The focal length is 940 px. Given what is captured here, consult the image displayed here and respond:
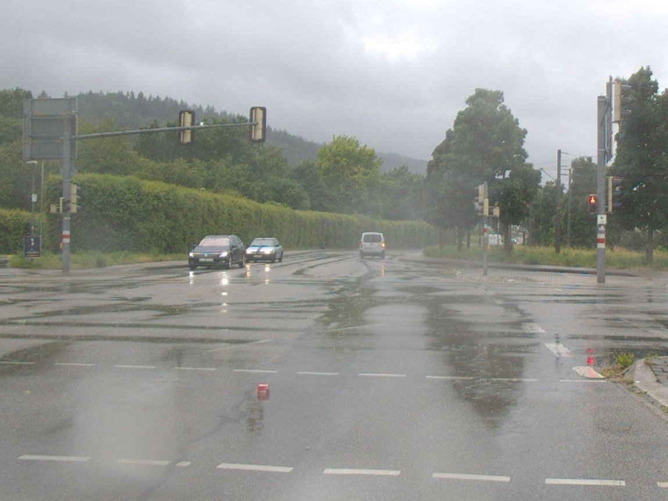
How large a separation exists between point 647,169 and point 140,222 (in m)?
26.6

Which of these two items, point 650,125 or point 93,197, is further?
point 93,197

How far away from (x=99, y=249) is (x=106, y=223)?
132cm

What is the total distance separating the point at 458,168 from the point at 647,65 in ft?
41.5

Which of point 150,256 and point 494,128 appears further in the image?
point 494,128

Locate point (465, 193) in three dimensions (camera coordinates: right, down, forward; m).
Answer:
(7.53, -3.15, 53.36)

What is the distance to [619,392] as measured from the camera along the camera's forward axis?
8.81m

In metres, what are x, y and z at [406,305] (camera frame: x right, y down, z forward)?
(1.53, 1.09, 19.71)

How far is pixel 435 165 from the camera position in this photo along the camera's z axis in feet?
209

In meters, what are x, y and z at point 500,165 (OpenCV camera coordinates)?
(9.41, -4.59, 52.33)

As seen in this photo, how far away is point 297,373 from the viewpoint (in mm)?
10163

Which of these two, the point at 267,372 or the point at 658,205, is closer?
the point at 267,372

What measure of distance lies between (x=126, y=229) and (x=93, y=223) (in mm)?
1962

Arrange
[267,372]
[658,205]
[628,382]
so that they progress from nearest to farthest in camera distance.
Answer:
[628,382], [267,372], [658,205]

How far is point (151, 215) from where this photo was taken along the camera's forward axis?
5247cm

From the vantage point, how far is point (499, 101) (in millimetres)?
54260

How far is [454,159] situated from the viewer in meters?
52.7

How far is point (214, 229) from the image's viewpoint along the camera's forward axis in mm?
63598

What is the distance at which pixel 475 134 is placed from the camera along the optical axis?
5322 cm

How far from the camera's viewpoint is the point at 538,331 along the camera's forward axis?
14.5m

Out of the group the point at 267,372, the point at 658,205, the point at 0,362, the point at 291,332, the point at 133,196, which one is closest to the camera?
the point at 267,372

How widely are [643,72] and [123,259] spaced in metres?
25.9

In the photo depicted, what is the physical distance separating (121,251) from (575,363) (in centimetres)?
3683
